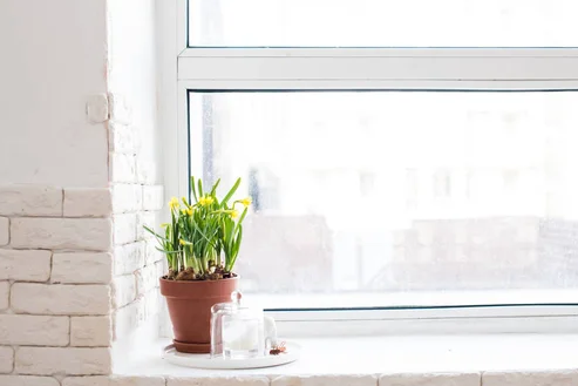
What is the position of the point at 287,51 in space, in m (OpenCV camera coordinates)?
(0.00, -0.37, 2.17)

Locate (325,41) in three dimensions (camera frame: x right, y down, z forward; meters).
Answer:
(0.10, -0.40, 2.20)

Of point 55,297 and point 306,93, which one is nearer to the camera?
point 55,297

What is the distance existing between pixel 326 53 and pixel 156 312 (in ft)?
2.59

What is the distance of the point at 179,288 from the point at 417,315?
658 mm

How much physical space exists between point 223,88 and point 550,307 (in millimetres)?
1023

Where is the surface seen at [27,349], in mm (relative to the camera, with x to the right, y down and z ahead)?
(-533, 318, 1715)

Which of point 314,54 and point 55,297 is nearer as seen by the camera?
point 55,297

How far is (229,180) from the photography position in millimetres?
2195

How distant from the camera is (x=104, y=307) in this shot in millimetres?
1718

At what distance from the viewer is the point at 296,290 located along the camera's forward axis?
7.19 feet

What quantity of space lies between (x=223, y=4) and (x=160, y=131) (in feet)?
1.23

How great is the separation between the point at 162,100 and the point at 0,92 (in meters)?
0.50

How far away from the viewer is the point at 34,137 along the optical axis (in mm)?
1739

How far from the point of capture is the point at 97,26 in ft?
5.71

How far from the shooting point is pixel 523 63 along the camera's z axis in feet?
7.19

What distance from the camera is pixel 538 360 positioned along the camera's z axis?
6.14ft

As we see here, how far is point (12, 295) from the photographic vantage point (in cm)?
172

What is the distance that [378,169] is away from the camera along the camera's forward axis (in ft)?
7.25

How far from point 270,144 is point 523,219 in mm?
696

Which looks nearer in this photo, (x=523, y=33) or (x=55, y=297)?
(x=55, y=297)
